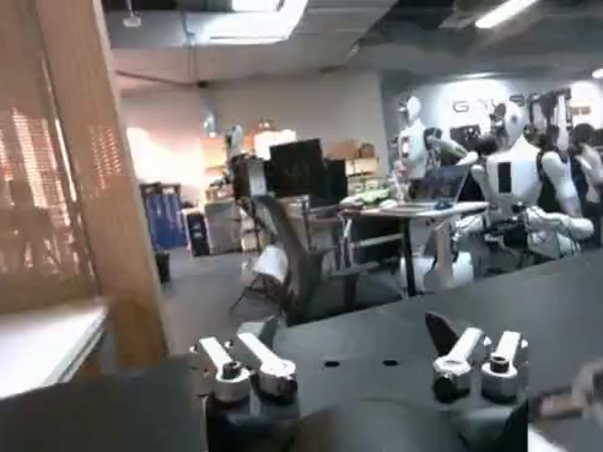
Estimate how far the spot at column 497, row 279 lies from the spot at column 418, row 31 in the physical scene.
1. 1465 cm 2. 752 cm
2.
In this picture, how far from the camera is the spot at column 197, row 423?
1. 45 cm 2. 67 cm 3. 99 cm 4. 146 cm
1.
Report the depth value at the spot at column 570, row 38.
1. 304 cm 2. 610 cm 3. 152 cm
2.
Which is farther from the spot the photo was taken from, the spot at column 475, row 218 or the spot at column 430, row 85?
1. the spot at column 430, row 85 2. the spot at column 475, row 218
1.
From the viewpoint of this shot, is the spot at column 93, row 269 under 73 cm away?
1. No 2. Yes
1.
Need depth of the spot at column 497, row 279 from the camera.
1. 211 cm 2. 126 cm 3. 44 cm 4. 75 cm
4.
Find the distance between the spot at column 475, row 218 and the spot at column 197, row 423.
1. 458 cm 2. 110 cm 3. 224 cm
3.
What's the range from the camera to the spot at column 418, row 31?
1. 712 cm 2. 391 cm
1.
